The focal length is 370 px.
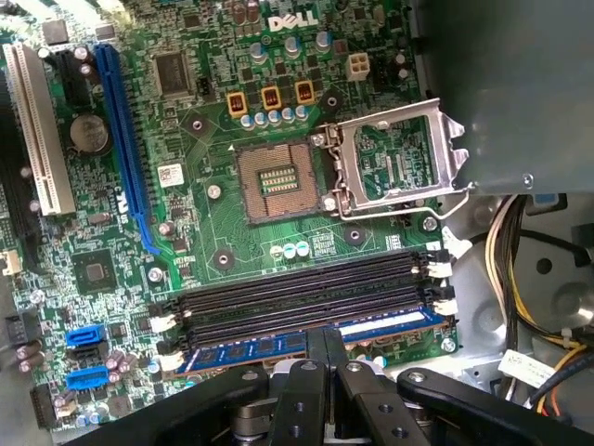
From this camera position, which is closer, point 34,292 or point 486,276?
point 34,292

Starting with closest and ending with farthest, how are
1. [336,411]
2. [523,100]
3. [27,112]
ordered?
[336,411] < [523,100] < [27,112]

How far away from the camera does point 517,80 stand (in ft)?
0.452

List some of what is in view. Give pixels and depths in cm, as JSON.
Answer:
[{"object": "ram", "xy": [251, 353], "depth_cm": 18.4}, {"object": "open CPU socket", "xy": [278, 177], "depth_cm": 20.4}]

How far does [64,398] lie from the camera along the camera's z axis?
0.678 feet

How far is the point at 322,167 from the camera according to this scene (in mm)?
205

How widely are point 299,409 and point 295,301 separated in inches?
4.65

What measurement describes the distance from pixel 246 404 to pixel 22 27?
0.735 ft

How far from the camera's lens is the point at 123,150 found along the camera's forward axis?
0.191 meters

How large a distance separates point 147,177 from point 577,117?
193mm

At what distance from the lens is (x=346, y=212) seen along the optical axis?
201 mm

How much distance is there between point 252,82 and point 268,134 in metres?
0.029

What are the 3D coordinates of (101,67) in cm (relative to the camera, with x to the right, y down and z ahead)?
(-10.1, -8.2, 18.7)

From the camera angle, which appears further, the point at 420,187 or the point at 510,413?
the point at 420,187

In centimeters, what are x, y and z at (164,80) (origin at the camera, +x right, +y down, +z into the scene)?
(-7.2, -7.9, 19.8)

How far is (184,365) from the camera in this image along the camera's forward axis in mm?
189

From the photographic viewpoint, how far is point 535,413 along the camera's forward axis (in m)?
0.087

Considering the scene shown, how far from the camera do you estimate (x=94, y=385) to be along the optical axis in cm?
20.4
